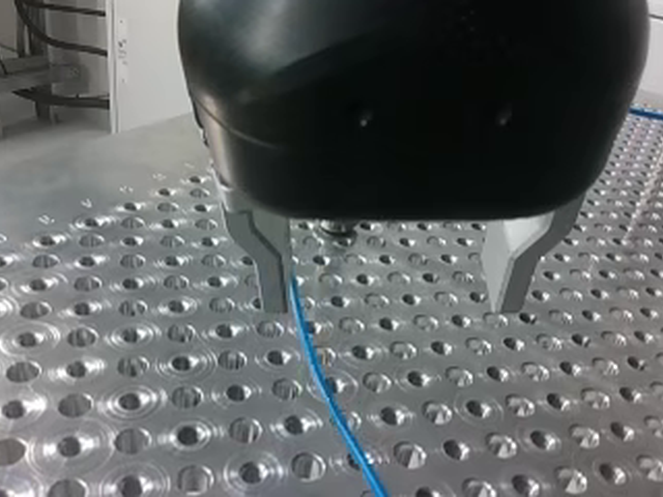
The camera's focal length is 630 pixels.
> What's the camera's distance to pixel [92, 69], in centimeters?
191.1 cm.
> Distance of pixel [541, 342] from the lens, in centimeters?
22.8 cm.
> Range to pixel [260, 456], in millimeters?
161 mm.
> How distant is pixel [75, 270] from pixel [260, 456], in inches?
4.0 in.
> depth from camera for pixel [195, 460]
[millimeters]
157 mm.
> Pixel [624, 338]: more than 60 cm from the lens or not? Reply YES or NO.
NO.
